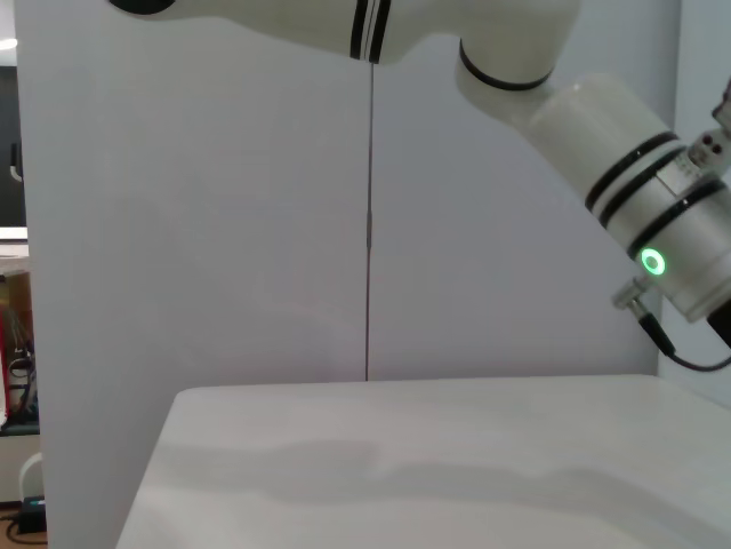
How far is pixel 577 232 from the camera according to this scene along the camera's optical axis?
0.859 m

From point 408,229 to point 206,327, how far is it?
0.865 ft

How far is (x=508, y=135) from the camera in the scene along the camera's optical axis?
2.703 ft

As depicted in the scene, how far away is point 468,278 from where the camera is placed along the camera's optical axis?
0.848 m

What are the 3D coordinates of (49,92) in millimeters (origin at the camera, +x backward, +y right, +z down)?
(-743, -344, -197)

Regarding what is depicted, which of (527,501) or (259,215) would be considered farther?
(259,215)

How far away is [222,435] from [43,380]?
0.275 m

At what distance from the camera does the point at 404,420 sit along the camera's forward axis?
0.706 m

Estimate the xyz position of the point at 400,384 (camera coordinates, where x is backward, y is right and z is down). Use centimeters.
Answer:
(-82.1, 3.2, 12.8)

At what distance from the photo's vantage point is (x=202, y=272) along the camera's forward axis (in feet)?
2.609

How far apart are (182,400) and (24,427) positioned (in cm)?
143.5

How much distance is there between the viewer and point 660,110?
0.837 m

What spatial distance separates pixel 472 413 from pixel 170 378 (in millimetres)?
349

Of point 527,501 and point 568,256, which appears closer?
point 527,501

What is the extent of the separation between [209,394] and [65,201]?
262mm

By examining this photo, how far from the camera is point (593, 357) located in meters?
0.893

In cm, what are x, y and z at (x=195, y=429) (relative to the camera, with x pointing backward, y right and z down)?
(-65.5, -16.7, 14.4)

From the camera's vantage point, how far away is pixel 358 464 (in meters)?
0.593

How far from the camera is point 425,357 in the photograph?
856 millimetres

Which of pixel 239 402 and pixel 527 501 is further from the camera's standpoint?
pixel 239 402
